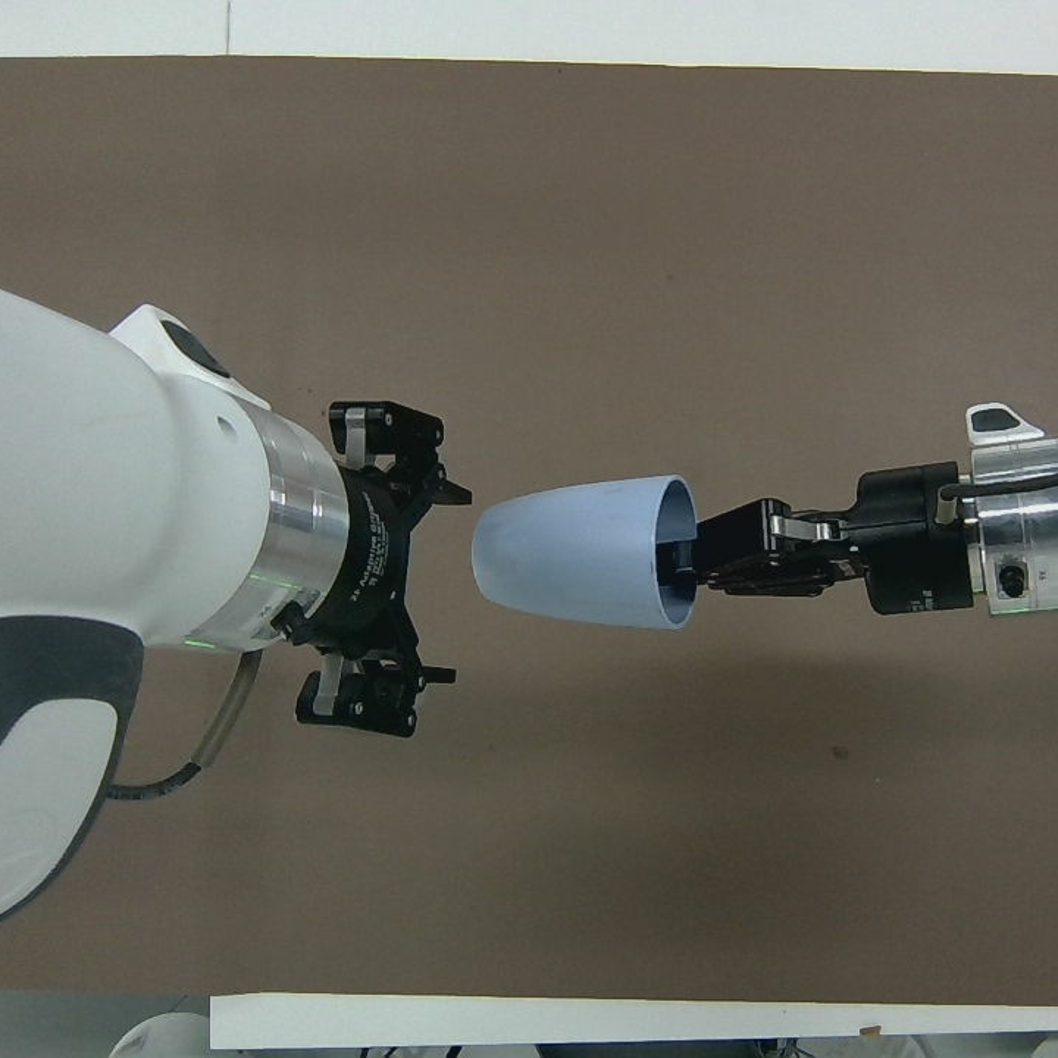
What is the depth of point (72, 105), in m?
0.882
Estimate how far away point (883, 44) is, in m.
0.889
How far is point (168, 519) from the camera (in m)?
0.265
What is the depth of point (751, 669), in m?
0.844
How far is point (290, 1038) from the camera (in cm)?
81.3
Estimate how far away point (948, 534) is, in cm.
47.5
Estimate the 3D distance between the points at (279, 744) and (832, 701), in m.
0.464
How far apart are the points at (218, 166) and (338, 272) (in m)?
0.142
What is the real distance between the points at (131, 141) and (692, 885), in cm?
80.4
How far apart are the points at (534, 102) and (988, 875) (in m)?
0.769
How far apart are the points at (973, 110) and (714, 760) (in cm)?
61.1
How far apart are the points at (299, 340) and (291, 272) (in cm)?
6.1
